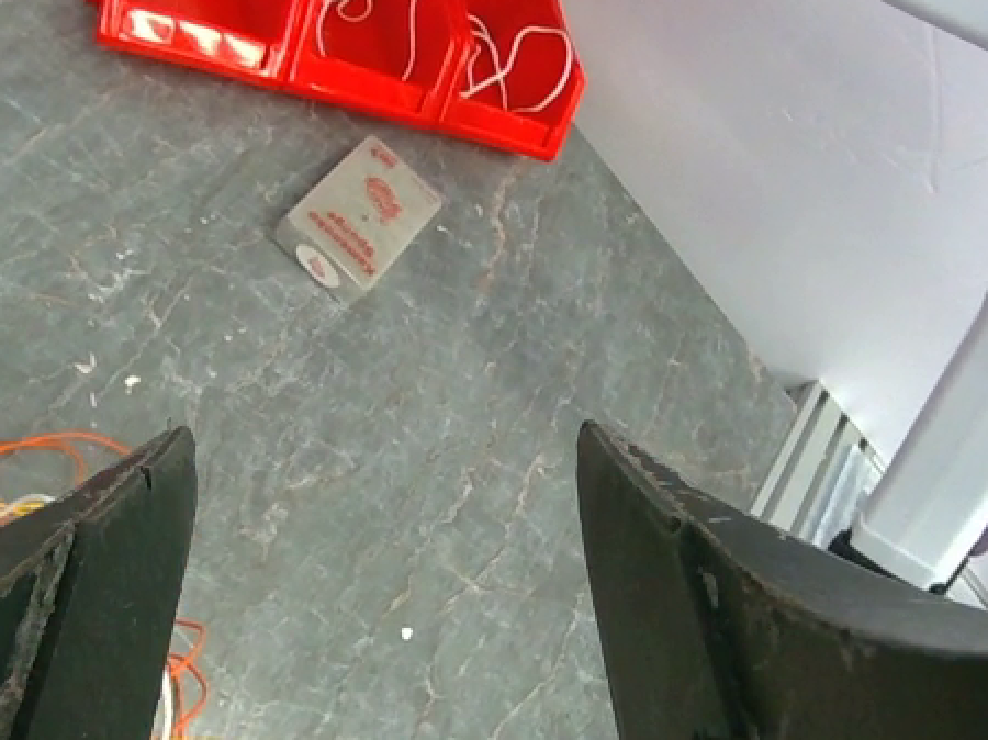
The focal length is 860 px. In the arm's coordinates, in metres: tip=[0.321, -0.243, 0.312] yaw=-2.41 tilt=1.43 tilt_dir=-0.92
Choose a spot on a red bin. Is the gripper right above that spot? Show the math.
Red bin: pixel (196, 36)
Spot straight below the gripper: (50, 691)
Offset right in the image ≈ 0.004 m
Offset up in the image ≈ 0.366 m
Image right, in the arm's axes = (cos(yaw), sin(yaw)) = (cos(-2.41), sin(-2.41)) = (-0.744, -0.668)
Image up, in the arm's axes = (-sin(yaw), cos(yaw)) = (0.668, -0.744)
Move = offset right × image right + offset up × image up = 0.004 × (-0.744, -0.668) + 0.366 × (0.668, -0.744) = (0.242, -0.275) m
New position = tip + move = (0.321, -0.243) + (0.242, -0.275) = (0.563, -0.518) m
Length of the move = √(0.242² + (-0.275)²) = 0.366 m
Lined up (within 0.02 m)? 0.366 ≥ 0.02, so no
